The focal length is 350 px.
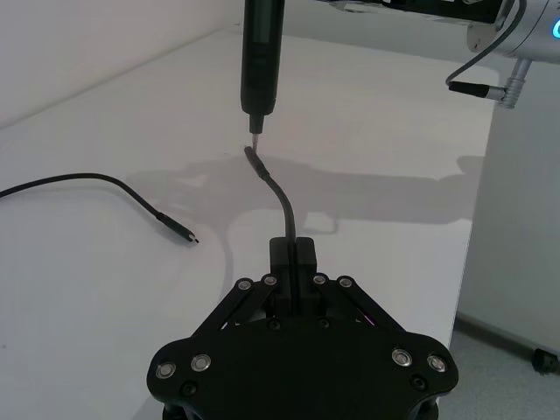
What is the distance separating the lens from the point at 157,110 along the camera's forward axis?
0.438 metres

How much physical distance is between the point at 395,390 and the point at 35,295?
0.246 m

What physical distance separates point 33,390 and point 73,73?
43.0 centimetres

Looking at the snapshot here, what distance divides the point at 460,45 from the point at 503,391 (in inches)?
33.82

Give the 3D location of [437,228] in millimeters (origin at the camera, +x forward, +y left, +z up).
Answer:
(283, -131, -14)

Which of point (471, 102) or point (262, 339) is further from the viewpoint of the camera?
point (471, 102)

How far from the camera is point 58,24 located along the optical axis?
0.428 metres

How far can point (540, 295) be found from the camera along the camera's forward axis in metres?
0.807

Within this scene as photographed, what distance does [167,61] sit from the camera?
57.0 centimetres

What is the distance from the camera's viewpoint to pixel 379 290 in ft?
0.782

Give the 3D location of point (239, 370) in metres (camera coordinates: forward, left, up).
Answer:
(0.096, 0.011, -0.045)

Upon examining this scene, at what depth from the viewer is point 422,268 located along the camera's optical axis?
0.253 m

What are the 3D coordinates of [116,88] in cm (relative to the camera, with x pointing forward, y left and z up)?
(48.9, 23.2, 17.5)

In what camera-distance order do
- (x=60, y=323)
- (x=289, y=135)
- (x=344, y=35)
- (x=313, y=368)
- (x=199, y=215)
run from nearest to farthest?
(x=313, y=368), (x=60, y=323), (x=199, y=215), (x=289, y=135), (x=344, y=35)

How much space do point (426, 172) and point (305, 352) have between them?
0.288 m

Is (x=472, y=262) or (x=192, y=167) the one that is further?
(x=472, y=262)

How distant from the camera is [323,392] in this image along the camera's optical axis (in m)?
0.090

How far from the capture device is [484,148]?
37.7 cm

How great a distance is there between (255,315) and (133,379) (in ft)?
0.365

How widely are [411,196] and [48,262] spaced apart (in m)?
0.304

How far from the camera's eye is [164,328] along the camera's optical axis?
0.715ft

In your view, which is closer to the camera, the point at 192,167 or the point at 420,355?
the point at 420,355

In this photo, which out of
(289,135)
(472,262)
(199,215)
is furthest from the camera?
(472,262)
